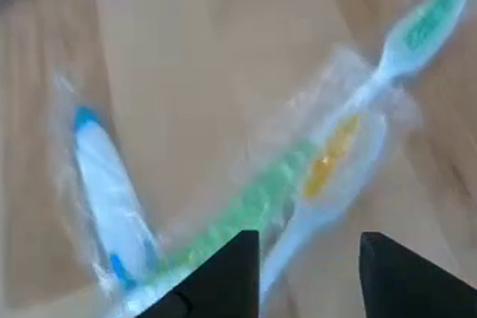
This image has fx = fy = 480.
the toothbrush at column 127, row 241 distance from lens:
15 centimeters
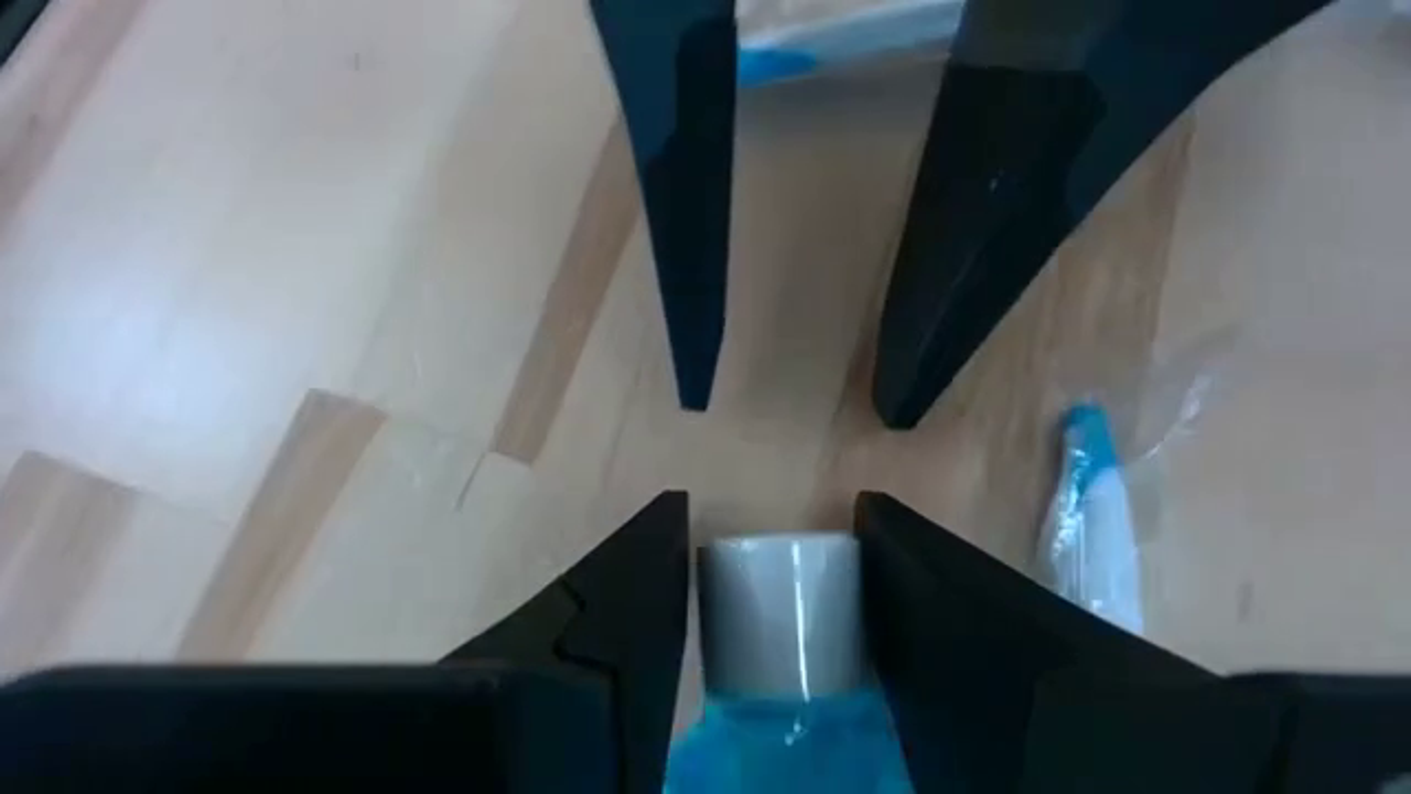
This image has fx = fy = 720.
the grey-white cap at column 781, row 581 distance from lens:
9 centimeters
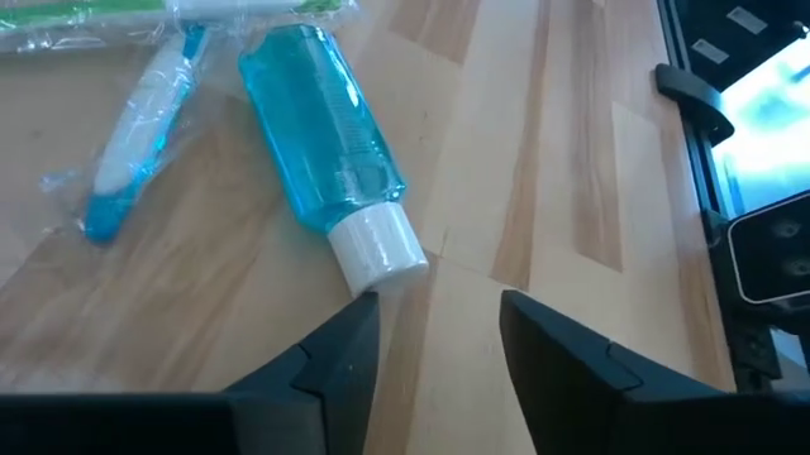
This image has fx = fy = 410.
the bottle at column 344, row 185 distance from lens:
11 centimeters
